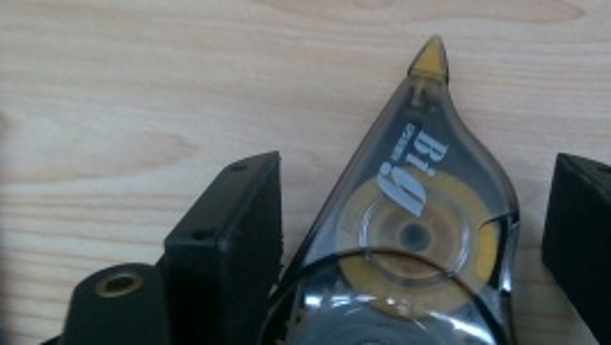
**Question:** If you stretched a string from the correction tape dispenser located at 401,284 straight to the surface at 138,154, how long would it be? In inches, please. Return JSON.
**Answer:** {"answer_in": 3.1}

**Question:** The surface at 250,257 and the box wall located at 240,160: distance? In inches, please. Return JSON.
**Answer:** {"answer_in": null}

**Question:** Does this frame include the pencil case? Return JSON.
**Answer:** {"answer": false}

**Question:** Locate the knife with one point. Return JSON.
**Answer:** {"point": null}

